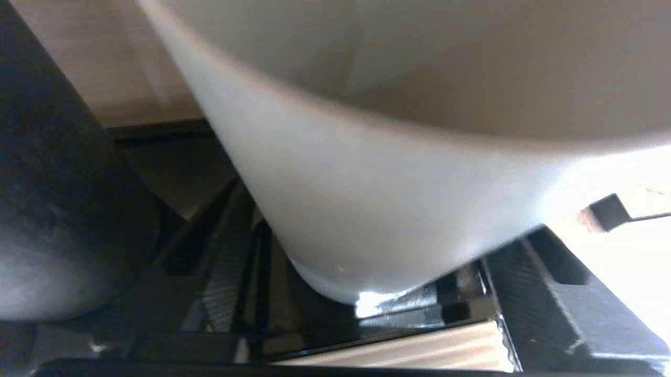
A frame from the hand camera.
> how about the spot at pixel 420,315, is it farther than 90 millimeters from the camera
Yes.
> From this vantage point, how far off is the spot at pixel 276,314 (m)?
Around 0.151 meters.
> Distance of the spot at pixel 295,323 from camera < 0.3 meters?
Yes.
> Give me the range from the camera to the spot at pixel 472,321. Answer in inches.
Around 5.9 inches.
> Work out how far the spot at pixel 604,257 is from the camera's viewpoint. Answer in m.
Around 0.219 meters.
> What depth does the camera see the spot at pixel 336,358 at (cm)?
Around 14.3 centimeters.
